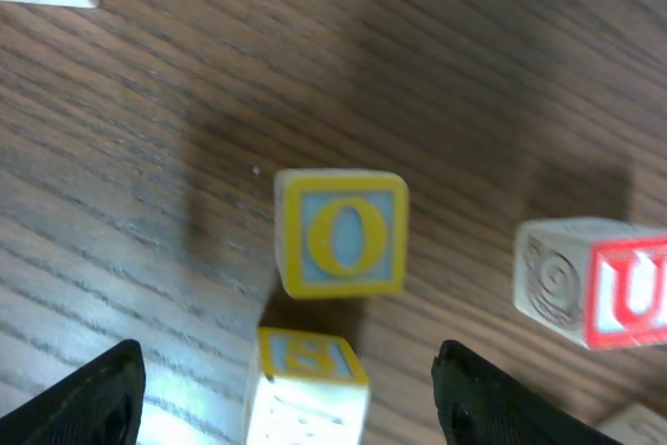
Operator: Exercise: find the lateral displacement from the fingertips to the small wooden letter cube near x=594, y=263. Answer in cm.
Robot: Approximately 8.3 centimetres right.
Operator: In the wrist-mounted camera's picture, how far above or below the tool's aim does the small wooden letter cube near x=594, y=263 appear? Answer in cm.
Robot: Shift 1.6 centimetres up to line up.
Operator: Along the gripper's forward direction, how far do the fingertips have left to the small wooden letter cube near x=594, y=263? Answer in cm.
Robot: Something like 1.9 centimetres.
